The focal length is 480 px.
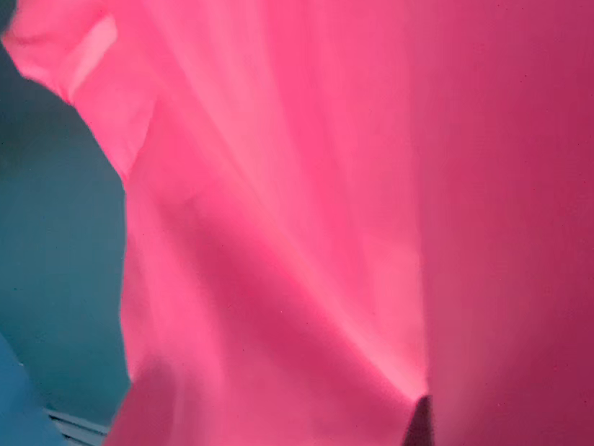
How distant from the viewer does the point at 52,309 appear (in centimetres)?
51.8

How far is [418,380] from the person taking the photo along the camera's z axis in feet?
0.352

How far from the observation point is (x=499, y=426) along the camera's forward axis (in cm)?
7.9

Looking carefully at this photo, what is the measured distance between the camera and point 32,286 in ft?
1.708
